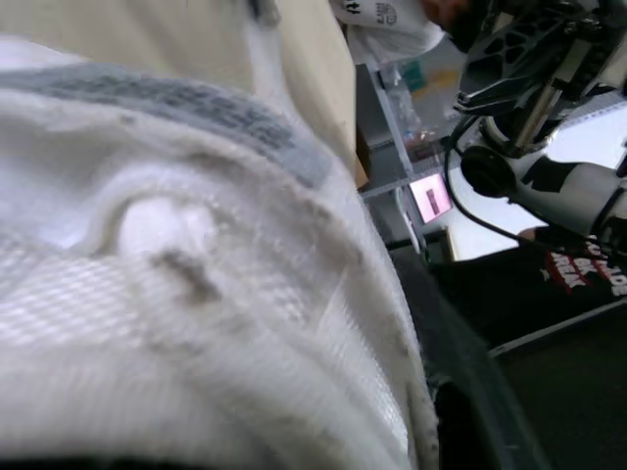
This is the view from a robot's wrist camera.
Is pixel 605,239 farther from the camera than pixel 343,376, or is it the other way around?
pixel 605,239
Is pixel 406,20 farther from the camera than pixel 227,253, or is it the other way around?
pixel 406,20
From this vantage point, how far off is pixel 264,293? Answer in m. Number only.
0.062
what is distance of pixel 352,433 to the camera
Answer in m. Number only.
0.056
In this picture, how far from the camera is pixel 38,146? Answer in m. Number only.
0.063
